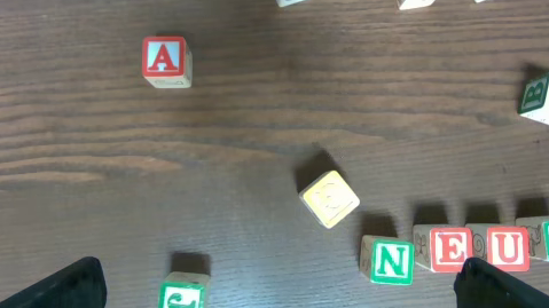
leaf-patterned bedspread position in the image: not in the image
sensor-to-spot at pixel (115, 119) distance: 11.4 inches
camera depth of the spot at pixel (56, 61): 11.5 inches
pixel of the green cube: (181, 305)
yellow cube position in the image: (329, 196)
